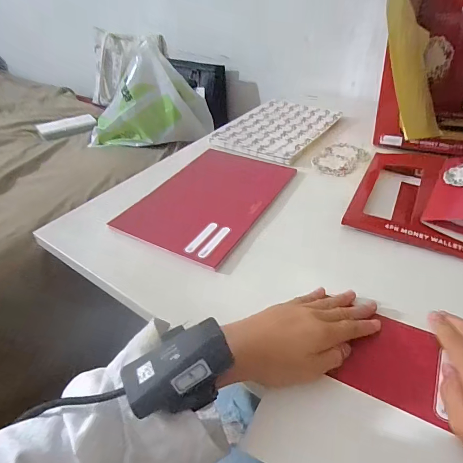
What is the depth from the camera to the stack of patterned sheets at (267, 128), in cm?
68.8
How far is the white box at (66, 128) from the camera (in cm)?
104.2
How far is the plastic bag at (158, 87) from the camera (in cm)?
86.3
